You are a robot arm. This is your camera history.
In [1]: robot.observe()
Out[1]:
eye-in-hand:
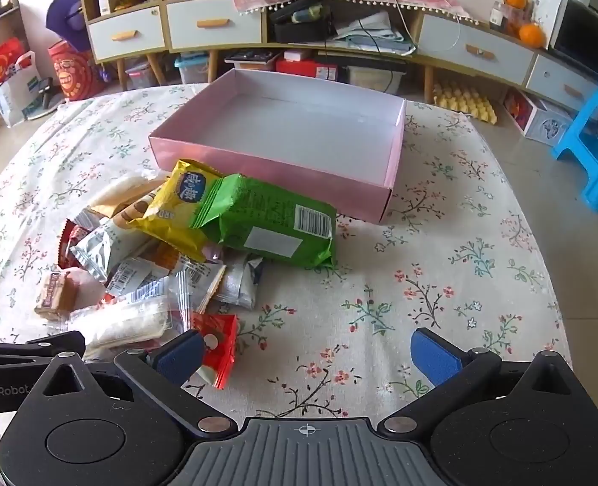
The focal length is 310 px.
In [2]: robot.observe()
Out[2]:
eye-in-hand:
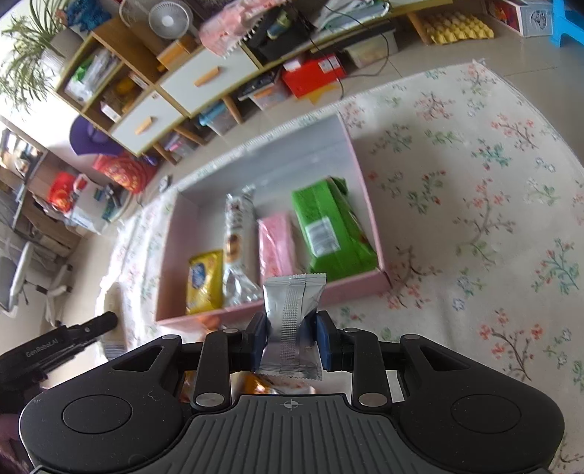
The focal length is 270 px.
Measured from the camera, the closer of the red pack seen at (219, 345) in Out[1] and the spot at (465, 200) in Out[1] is the red pack seen at (219, 345) in Out[1].
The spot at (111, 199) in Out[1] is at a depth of 249 millimeters.
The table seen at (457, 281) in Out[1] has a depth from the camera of 242 millimeters.
